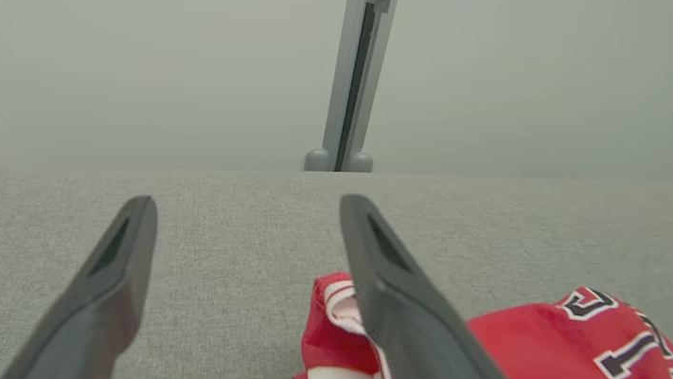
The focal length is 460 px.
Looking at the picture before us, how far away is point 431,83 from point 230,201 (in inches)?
19.39

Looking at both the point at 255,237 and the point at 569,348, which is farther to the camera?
the point at 255,237

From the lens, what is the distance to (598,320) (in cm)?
26.1

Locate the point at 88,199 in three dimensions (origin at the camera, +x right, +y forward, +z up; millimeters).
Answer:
(-202, 353, -8)

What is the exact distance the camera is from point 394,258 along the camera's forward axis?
9.1 cm

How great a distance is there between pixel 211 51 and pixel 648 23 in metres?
0.693

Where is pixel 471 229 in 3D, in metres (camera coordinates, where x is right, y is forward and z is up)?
(0.108, 0.398, -0.032)

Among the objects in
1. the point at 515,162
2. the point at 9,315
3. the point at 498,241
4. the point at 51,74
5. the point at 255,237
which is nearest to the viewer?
the point at 9,315

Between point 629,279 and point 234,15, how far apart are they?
1.825 ft

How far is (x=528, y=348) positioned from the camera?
0.239 metres

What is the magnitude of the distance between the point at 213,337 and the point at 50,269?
0.391 ft

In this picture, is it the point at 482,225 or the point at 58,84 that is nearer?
the point at 482,225

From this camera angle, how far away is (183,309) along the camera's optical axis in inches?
10.40

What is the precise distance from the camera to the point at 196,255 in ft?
1.016

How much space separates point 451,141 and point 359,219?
0.771m

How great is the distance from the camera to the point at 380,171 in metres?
0.843

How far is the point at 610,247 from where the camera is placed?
41.1 cm

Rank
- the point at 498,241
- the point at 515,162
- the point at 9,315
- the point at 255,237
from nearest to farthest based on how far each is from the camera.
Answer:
the point at 9,315 → the point at 255,237 → the point at 498,241 → the point at 515,162

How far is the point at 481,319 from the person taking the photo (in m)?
0.259

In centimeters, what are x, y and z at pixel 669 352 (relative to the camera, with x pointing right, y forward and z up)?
(16.6, 25.7, -8.2)

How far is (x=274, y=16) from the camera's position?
2.193 feet

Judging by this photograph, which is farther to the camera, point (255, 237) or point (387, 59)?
point (387, 59)

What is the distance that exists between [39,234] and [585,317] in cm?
34.2
